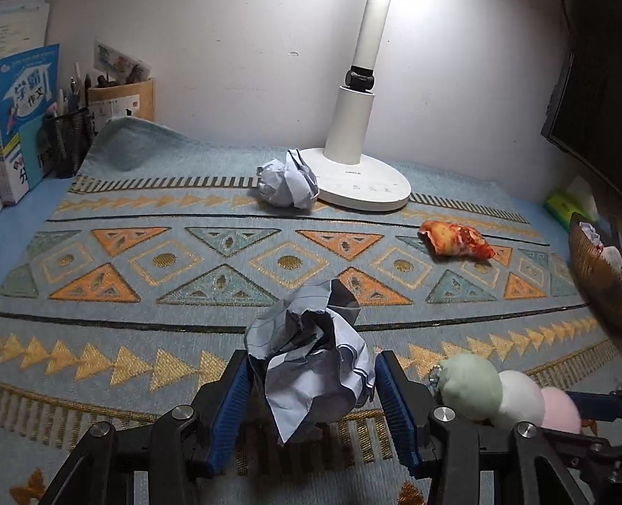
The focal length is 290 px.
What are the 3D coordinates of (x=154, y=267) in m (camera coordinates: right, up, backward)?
(-0.118, -0.009, -0.199)

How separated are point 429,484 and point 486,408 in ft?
0.17

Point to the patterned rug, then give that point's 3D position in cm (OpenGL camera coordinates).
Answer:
(134, 268), at (-13.4, -1.0, -19.4)

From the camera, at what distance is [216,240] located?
23.4cm

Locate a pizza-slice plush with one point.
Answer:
[456,240]

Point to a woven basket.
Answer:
[611, 292]

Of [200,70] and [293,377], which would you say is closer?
[293,377]

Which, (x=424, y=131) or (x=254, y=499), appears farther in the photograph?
(x=424, y=131)

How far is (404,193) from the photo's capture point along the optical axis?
13.00 inches

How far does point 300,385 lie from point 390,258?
0.18 metres

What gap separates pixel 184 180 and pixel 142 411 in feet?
0.86

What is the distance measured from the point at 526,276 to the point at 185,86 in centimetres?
49.9

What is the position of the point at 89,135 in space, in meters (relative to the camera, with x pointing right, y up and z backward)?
(-0.299, 0.169, -0.292)

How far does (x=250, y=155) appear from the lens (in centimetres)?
38.5

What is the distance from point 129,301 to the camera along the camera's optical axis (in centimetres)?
17.0

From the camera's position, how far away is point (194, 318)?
171mm

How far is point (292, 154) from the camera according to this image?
27.3 centimetres

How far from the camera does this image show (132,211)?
9.89 inches

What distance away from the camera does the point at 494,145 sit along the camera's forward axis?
1.448 feet

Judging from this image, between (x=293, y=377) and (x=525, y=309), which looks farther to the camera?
(x=525, y=309)
